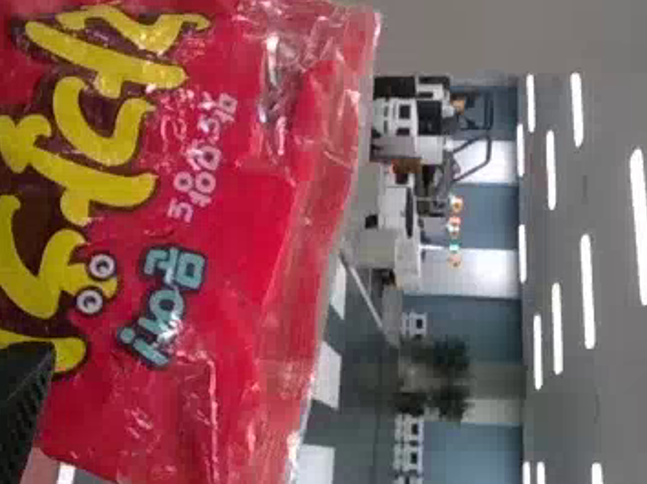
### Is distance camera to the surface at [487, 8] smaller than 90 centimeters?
No

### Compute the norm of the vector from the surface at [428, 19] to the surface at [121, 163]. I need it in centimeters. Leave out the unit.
196.1

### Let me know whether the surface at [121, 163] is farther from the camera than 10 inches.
No

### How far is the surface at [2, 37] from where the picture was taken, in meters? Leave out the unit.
0.193

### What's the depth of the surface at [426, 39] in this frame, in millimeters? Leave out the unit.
2099

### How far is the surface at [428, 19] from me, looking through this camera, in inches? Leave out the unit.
79.3

